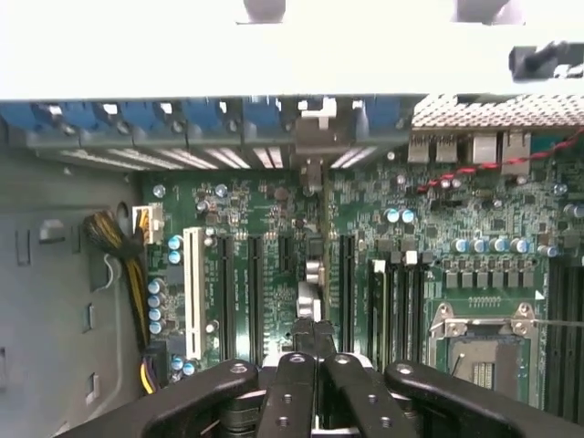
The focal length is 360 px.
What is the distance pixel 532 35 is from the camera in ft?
0.298

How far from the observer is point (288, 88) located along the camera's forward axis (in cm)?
9.1

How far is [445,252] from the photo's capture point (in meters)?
0.243

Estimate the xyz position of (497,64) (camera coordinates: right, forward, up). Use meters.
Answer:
(0.053, 0.091, 0.041)

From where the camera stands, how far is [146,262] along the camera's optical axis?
0.242 meters

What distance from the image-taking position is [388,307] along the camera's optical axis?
0.242 meters

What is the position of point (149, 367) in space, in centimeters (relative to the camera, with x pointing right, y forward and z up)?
(-8.8, 22.1, -8.9)

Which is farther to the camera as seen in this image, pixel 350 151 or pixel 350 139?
pixel 350 151

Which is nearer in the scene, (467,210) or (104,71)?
(104,71)

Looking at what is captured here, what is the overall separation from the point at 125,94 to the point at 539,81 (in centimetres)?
10.6

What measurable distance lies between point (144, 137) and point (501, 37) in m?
0.116

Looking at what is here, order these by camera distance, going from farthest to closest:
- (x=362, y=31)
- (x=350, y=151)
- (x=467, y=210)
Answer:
(x=467, y=210) > (x=350, y=151) > (x=362, y=31)

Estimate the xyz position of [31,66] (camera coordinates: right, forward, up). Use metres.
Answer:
(-0.066, 0.090, 0.040)

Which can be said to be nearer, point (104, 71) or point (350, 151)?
point (104, 71)

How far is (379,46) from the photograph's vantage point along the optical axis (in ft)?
0.295

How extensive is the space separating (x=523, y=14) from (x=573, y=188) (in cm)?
12.8

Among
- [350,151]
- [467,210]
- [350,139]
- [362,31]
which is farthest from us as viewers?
[467,210]

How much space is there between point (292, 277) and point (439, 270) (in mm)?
100

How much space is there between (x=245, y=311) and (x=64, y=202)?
0.422 feet

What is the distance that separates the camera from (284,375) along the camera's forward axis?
3.92 inches

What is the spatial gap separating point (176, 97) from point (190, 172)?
0.506 feet

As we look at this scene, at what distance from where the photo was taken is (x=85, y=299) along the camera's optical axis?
18.5 cm

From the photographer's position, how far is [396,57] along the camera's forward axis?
9.0 centimetres
